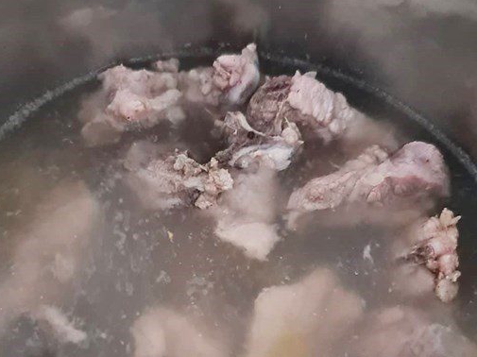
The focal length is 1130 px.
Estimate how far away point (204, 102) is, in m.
0.384
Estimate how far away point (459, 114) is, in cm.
37.0
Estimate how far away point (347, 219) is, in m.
0.361
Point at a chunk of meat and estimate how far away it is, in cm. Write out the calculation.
Location: (376, 186)
Opposite edges: (287, 207), (446, 171)
Apparent size = sqrt((446 - 287)^2 + (207 - 171)^2) = 163 px
True size ≈ 5.2 cm
Depth = focal length * true size / apparent size = 1130 * 5.2 / 163 = 36.0 cm
